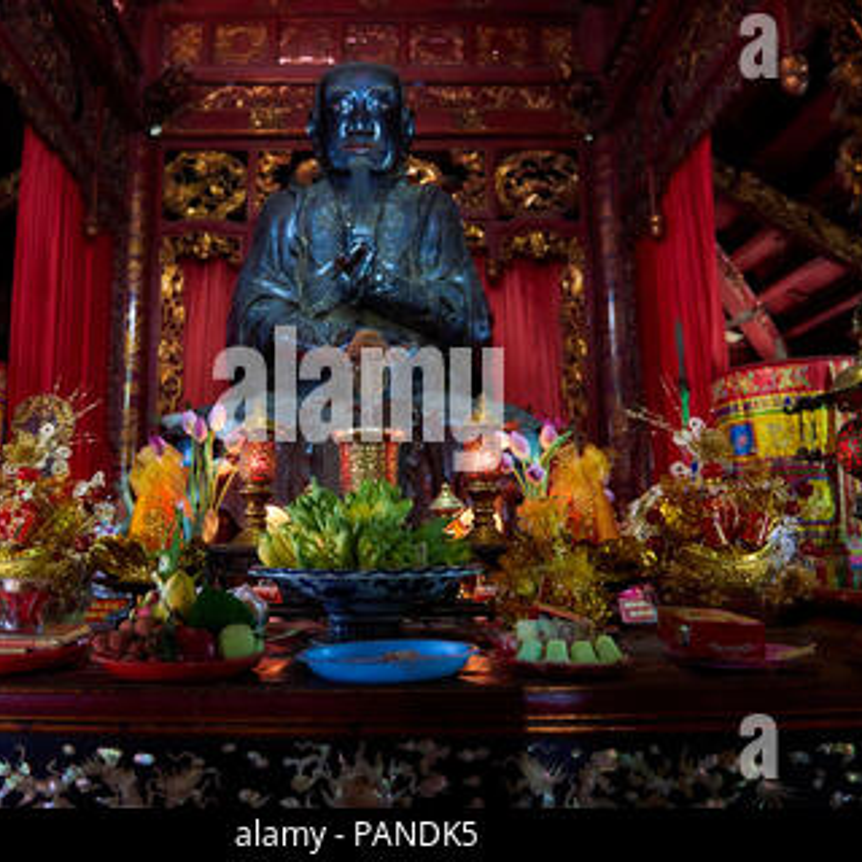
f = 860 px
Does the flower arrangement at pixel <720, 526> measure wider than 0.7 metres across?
No.
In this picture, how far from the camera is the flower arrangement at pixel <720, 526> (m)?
1.73
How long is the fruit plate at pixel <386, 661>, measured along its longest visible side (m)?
0.25
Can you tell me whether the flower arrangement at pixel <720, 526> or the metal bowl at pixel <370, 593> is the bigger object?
flower arrangement
